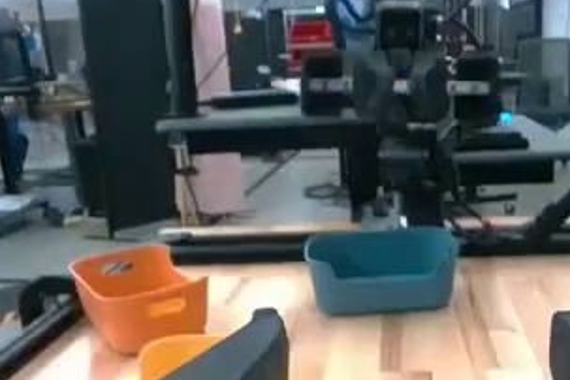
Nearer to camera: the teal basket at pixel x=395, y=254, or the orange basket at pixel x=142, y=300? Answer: the orange basket
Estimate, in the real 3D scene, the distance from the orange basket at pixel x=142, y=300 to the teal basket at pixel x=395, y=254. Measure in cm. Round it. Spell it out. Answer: twenty-eight centimetres
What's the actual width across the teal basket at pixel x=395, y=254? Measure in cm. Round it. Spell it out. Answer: fourteen centimetres
